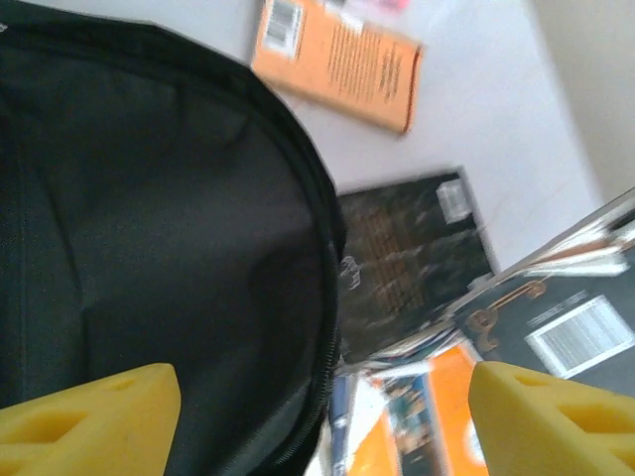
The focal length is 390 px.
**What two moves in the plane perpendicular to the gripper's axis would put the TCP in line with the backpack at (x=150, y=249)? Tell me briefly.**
It's 3.8 inches left and 1.2 inches down.

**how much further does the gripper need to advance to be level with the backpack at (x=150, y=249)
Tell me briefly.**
Roughly 4.7 inches ahead of the tips.

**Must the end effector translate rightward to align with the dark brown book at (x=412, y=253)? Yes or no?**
Yes.

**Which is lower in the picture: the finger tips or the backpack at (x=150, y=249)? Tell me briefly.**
The finger tips are lower in the picture.

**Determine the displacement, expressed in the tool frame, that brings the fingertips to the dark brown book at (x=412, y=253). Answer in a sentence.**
The gripper should go 3.4 inches right, 4.4 inches down and 10.3 inches forward.

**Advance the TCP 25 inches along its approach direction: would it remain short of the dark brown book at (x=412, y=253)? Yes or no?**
No.

